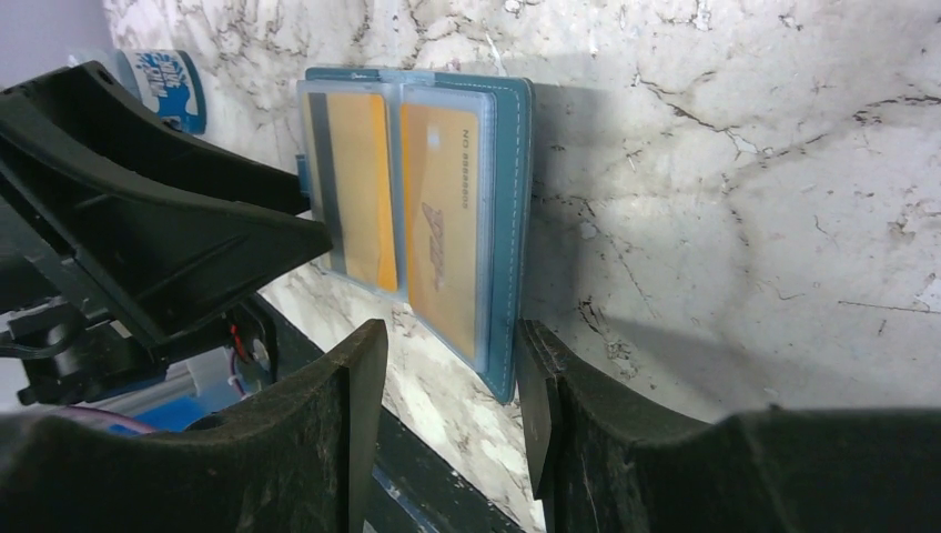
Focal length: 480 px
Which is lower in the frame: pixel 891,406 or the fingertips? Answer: Pixel 891,406.
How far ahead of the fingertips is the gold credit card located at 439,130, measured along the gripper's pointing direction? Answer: 1.9 inches.
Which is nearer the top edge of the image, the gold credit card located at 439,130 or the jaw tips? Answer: The gold credit card located at 439,130.
